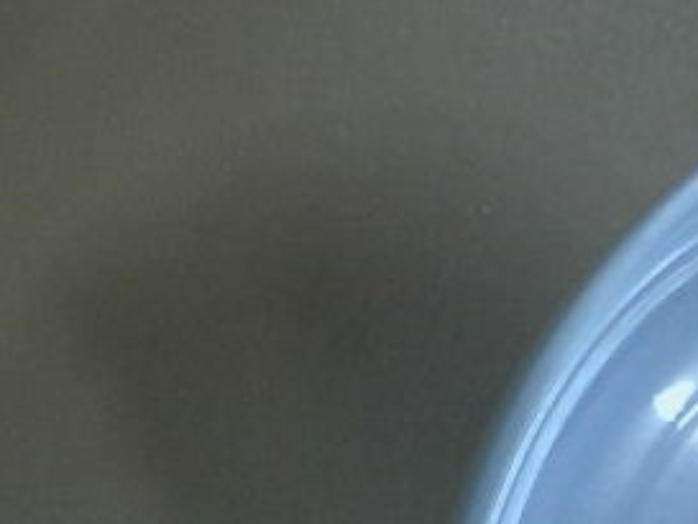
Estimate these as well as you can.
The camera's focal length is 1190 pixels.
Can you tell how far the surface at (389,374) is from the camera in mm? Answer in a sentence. Looking through the camera, the surface at (389,374) is about 235 millimetres away.
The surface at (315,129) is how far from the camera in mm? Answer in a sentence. The distance from the camera to the surface at (315,129) is 222 millimetres.
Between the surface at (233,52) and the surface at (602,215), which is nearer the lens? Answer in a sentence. The nearer to the camera, of the surface at (602,215) and the surface at (233,52), is the surface at (233,52).
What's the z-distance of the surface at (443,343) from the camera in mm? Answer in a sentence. The surface at (443,343) appears at a camera distance of 239 millimetres.
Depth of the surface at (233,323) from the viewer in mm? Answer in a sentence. The camera is separated from the surface at (233,323) by 220 millimetres.
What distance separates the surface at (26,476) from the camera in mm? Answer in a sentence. The distance from the camera to the surface at (26,476) comes out to 208 millimetres.
